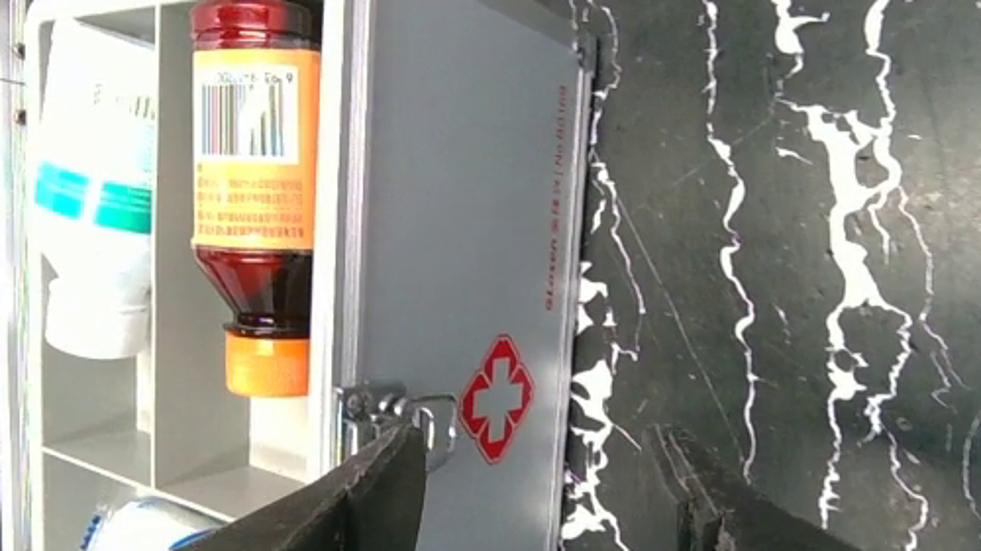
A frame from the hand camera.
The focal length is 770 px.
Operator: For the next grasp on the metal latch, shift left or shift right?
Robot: Left.
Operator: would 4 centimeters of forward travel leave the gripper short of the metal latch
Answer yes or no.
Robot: No.
